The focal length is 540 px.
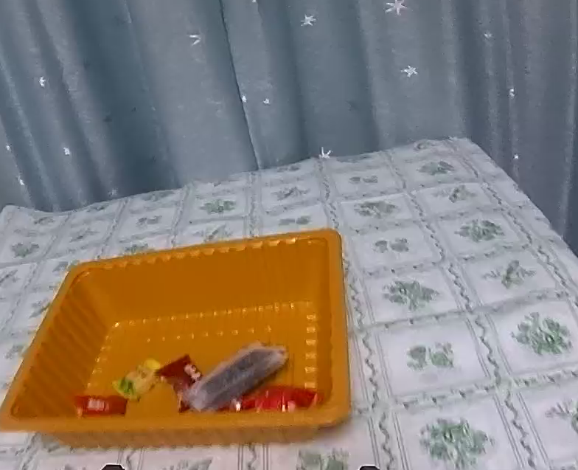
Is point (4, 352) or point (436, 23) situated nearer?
point (4, 352)

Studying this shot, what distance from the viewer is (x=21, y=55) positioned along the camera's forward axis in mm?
766

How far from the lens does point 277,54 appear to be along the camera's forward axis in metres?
0.804

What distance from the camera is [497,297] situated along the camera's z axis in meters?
0.489

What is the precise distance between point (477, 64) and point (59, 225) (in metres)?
0.710

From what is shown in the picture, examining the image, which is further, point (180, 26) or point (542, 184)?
point (542, 184)

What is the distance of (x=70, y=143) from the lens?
0.852 metres

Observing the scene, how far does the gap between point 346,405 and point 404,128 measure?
60.1 centimetres

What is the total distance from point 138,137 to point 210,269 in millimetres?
456

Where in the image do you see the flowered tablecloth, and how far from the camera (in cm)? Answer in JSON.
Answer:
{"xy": [499, 366], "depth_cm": 41.9}

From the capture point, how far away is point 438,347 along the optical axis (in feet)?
1.474

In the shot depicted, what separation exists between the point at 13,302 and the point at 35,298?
0.108ft

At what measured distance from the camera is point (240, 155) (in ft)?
2.774

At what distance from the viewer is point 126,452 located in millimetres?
405

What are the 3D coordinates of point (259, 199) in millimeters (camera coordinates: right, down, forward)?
(-40, -48, 748)

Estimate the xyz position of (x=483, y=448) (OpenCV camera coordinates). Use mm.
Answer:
(142, 146, 355)

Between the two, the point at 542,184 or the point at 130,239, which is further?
the point at 542,184

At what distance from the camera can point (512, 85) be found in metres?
0.876
